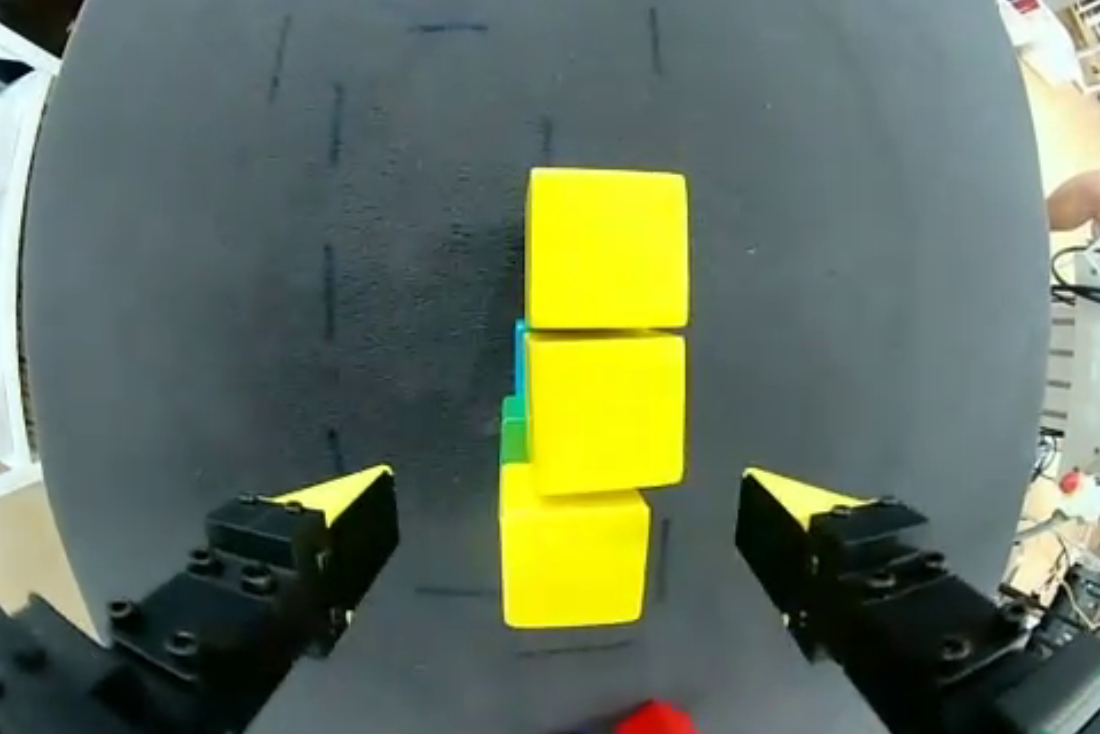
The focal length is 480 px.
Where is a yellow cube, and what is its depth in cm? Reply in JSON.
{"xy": [606, 230], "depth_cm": 9.0}
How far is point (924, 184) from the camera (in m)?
0.204
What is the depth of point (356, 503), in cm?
8.4
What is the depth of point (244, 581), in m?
0.053
